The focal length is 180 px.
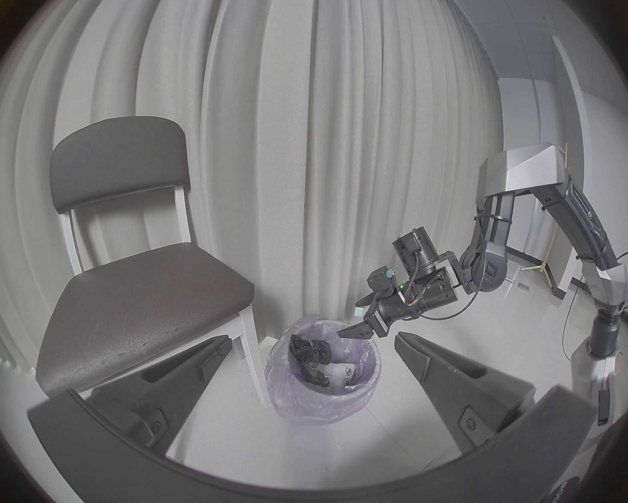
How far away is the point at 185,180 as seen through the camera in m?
0.407

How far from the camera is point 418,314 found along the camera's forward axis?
243 mm

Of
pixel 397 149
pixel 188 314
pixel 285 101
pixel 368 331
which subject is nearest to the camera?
pixel 188 314

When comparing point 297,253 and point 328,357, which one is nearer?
point 328,357

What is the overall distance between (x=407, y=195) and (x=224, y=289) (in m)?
0.773

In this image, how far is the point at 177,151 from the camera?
0.360 m

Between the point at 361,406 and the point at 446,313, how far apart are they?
80.9 centimetres

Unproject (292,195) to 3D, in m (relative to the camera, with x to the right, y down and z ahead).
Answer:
(-0.055, -0.145, 0.446)

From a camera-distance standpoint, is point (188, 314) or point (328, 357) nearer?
point (188, 314)

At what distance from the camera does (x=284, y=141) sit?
399mm

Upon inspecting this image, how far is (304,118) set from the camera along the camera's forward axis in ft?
1.216

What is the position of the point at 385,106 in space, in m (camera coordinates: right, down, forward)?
(0.253, -0.499, 0.484)

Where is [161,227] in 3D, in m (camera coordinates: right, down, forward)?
(-0.474, -0.074, 0.441)

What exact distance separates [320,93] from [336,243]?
0.441 m

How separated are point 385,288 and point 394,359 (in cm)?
54.0

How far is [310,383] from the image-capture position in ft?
1.033

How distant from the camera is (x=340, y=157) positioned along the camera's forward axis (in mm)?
457

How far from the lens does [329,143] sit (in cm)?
45.7

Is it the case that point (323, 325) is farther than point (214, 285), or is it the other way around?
point (323, 325)

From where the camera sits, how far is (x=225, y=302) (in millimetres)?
233

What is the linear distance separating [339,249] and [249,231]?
27.6cm

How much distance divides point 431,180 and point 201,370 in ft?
3.181

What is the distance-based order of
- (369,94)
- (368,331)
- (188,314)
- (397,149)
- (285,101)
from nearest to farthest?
(188,314)
(368,331)
(285,101)
(369,94)
(397,149)
